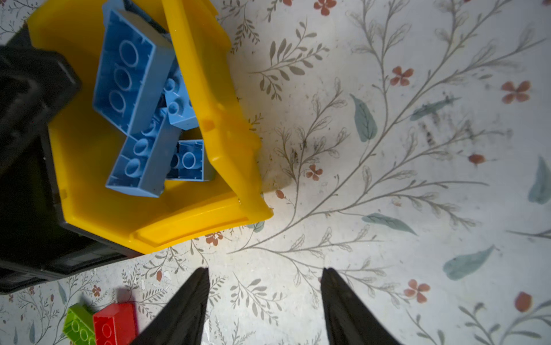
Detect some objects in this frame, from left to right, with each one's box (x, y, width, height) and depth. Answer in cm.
yellow plastic bin: [28, 0, 245, 254], 14.1 cm
green toy brick: [63, 304, 33, 41], 22.2 cm
blue toy brick: [93, 3, 82, 132], 12.4 cm
red toy brick: [93, 303, 44, 42], 19.3 cm
blue toy brick: [106, 108, 75, 89], 14.1 cm
blue toy brick: [163, 65, 36, 65], 13.9 cm
blue toy brick: [166, 140, 49, 42], 16.4 cm

